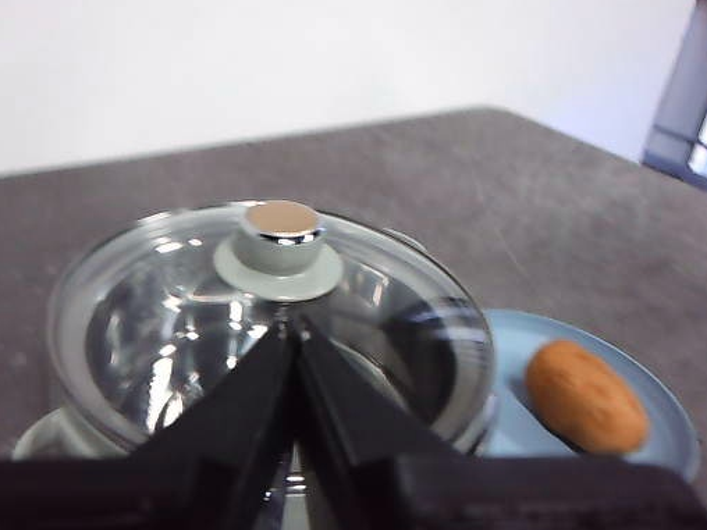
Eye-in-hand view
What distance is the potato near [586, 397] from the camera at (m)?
0.443m
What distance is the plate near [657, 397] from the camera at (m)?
0.496m
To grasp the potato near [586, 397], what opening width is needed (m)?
0.061m
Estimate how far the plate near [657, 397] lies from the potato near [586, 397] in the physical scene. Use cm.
9.7cm
